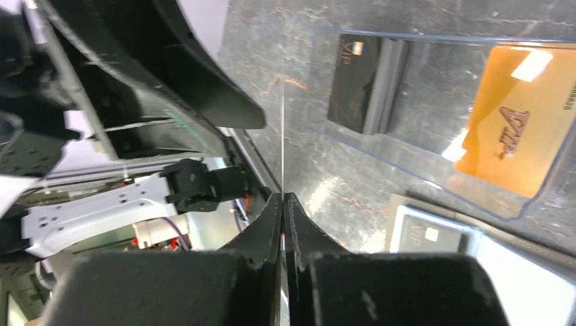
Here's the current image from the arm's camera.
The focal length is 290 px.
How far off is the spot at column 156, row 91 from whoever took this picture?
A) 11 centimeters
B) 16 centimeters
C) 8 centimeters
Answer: B)
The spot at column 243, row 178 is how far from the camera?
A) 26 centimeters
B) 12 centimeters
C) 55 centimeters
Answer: C)
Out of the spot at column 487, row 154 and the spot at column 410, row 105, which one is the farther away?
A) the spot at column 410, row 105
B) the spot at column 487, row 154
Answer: A)
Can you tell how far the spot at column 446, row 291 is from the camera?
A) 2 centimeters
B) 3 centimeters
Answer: B)
